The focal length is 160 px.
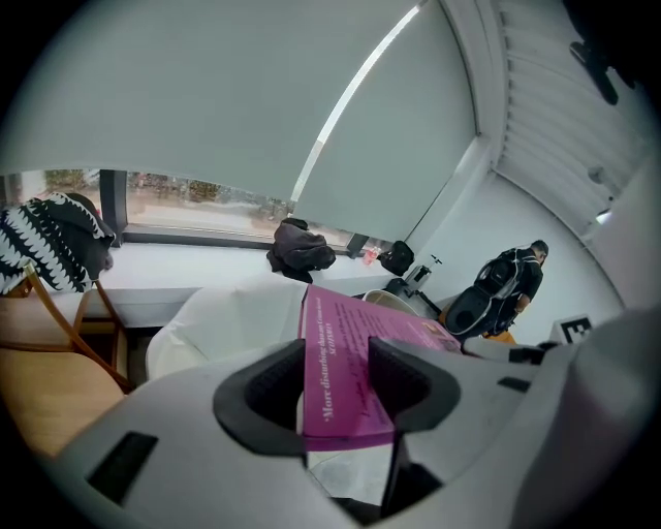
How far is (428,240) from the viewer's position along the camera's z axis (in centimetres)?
181.7

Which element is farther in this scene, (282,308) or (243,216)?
(243,216)

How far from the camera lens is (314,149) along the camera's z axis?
619 mm

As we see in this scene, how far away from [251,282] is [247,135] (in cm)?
58.1

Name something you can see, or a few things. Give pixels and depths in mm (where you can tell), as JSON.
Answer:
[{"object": "person", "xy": [511, 285]}, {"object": "book", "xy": [346, 355], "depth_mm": 96}, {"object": "sofa", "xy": [223, 316], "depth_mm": 499}]

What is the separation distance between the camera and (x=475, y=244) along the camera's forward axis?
6.644 feet

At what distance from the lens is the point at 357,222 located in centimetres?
114.2

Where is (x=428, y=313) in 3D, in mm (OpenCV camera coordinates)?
(1608, 823, 2309)

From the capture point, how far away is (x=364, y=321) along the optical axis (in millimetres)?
123

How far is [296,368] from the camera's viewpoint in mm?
76

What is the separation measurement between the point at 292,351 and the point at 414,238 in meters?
2.19

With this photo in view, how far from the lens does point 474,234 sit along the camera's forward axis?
2.03 metres

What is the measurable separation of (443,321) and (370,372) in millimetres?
2521

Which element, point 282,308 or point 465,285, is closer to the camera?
point 282,308

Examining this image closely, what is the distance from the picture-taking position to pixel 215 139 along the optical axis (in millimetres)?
388

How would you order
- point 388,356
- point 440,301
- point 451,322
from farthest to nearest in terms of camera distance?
point 440,301, point 451,322, point 388,356

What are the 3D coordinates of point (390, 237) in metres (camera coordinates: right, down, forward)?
(0.649, -0.304, 1.644)

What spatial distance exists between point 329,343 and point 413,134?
1325mm
